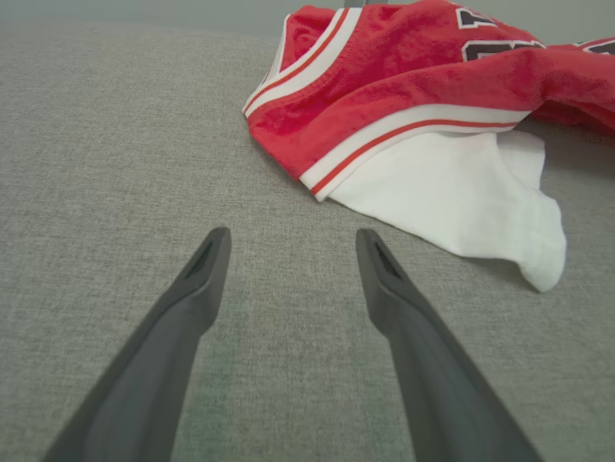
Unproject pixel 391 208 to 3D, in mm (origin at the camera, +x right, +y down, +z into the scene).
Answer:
(42, -12, 159)

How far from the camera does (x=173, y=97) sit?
0.653 feet

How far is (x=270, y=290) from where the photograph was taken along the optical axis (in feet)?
0.422

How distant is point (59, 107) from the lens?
17.8cm

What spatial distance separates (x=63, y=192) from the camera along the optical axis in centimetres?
14.0

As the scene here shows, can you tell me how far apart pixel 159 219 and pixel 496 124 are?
0.197 metres

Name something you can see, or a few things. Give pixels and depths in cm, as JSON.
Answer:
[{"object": "sleeve", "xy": [450, 193], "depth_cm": 16.9}, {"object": "shirt", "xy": [418, 83], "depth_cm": 17.2}]

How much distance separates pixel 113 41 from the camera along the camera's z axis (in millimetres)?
251

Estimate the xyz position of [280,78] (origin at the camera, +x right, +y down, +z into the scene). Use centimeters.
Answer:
(-1.5, -9.1, 18.1)

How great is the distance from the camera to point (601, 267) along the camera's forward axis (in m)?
0.160

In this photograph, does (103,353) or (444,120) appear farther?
(444,120)

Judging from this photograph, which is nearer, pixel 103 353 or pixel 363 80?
pixel 103 353

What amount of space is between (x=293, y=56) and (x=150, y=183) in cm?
11.6

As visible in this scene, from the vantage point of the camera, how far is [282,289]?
0.425ft

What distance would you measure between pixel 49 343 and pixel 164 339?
0.075m

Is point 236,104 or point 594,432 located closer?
point 594,432

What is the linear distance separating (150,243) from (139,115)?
9.8 centimetres

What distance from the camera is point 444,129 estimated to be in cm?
18.8
